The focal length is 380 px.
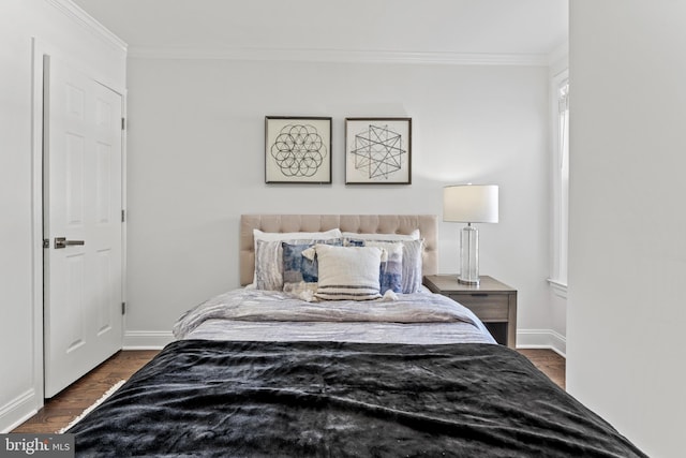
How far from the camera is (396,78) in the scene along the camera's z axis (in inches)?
129

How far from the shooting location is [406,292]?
267cm

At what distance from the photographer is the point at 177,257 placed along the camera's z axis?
3.26 metres

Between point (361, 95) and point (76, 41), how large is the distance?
212cm

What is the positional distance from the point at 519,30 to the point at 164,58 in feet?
9.34

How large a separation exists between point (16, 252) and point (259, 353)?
1.69m

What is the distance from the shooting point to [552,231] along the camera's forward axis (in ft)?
10.8

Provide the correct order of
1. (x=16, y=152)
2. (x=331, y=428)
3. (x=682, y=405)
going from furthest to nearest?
(x=16, y=152) → (x=331, y=428) → (x=682, y=405)

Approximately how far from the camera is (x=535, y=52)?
10.5 ft

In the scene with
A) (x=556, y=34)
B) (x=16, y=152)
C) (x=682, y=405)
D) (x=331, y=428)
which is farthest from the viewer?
(x=556, y=34)

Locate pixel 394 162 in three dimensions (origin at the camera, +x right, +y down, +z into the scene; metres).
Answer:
(0.45, -0.57, 3.28)

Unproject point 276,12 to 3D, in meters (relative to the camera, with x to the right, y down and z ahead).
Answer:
(-0.46, -1.50, 2.63)

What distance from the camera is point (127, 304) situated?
3250 millimetres

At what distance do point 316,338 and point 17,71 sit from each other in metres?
2.26

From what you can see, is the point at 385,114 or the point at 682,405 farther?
the point at 385,114

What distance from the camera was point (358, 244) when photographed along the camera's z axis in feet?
9.22

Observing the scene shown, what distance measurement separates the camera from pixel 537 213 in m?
3.33

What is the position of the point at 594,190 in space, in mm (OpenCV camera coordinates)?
(644, -99, 977)

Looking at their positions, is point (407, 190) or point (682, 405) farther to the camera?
point (407, 190)

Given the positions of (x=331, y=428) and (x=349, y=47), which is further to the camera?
(x=349, y=47)

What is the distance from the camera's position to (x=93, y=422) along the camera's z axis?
1.05 meters

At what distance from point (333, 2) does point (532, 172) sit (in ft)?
7.02

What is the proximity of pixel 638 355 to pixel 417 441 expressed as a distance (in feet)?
1.78
